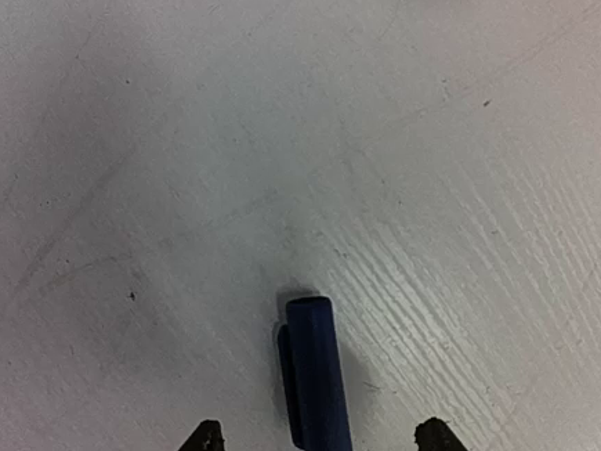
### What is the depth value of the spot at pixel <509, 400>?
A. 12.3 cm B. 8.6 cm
A

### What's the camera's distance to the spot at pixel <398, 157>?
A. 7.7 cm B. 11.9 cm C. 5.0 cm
B

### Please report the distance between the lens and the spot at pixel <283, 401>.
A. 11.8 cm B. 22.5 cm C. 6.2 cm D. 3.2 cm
A

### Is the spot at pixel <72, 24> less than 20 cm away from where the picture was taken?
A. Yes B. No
A

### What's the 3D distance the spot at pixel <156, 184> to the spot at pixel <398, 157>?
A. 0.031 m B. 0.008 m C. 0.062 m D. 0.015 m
C

